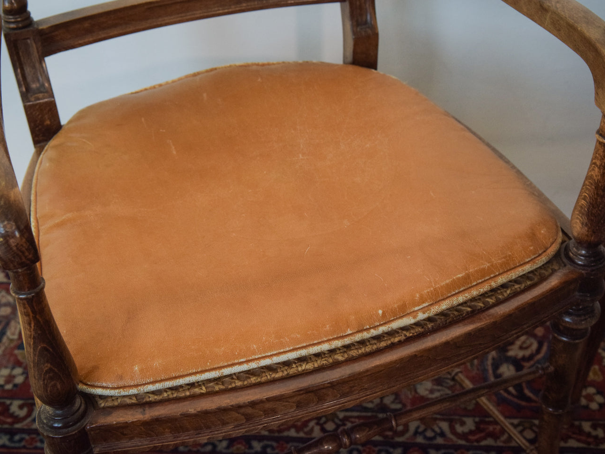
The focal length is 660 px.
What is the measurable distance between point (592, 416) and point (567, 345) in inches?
16.9

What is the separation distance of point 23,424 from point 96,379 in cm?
63

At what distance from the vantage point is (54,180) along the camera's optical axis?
75 cm

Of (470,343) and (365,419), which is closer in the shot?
(470,343)

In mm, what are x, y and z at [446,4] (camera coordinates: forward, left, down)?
(1185, -259, -399)

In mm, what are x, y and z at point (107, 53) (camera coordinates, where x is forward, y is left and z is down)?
(1214, 360, -321)

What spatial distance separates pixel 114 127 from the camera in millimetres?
823

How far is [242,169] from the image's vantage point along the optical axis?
2.49 ft

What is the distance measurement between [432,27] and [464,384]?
0.64m

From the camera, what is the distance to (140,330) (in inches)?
23.1

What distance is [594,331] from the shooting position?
1043 mm

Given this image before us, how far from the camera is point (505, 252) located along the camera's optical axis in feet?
2.17

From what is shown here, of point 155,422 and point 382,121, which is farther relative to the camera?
point 382,121

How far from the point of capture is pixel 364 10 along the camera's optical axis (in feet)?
3.06

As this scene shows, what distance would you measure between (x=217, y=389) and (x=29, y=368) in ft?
0.53

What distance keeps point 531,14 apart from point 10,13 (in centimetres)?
61

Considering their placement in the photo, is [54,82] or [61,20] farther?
[54,82]

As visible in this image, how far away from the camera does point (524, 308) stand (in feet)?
2.22

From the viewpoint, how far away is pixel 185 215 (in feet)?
2.29

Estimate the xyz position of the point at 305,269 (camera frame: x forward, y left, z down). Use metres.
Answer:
(0.63, 0.00, 0.04)

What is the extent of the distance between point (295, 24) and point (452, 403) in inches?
29.6

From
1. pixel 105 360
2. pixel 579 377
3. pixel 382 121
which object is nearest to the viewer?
pixel 105 360

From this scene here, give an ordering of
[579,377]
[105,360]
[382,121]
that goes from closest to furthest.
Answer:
1. [105,360]
2. [382,121]
3. [579,377]
